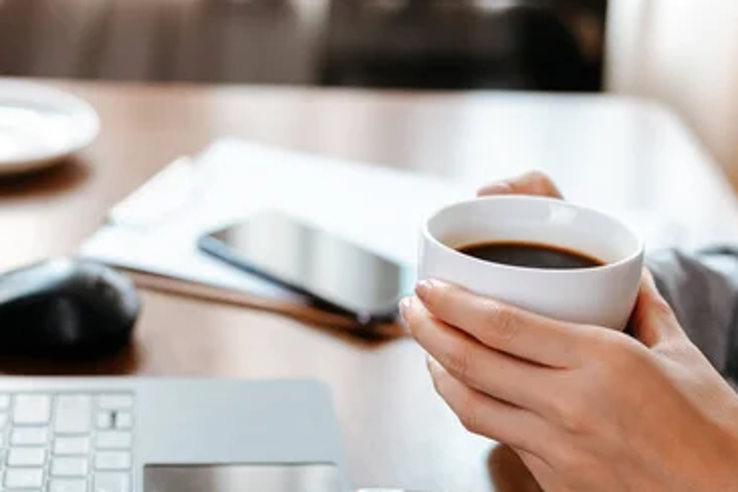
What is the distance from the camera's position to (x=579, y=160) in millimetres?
1079

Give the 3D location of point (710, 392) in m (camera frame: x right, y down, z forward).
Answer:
(0.15, 0.06, 0.57)

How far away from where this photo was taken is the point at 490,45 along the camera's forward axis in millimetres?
1915

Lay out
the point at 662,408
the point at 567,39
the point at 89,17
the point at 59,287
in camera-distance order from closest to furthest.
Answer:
the point at 662,408 → the point at 59,287 → the point at 567,39 → the point at 89,17

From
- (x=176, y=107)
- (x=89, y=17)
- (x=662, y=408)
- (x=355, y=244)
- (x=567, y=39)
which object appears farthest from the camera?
(x=89, y=17)

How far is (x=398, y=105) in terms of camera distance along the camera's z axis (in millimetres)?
1175

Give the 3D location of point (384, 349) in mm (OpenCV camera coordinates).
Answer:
(9, 60, 797)

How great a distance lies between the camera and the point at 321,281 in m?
0.84

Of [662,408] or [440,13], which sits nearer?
[662,408]

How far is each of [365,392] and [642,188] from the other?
372mm

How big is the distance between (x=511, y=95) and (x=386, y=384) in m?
0.52

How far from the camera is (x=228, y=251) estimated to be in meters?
0.87

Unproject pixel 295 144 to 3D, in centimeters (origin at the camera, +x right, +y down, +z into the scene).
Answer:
(-6, -8, 108)

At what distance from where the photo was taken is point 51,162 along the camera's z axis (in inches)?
38.7

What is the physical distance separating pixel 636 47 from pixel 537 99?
3.14 feet

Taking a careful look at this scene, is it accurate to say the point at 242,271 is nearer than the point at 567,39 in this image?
Yes

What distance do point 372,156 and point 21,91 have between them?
276 mm

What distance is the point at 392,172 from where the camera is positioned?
1024 mm

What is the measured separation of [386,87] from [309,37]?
1.07ft

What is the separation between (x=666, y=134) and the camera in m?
1.15

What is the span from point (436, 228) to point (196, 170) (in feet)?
1.31

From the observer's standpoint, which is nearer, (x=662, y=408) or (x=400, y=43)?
(x=662, y=408)

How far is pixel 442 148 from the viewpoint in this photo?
1090 mm
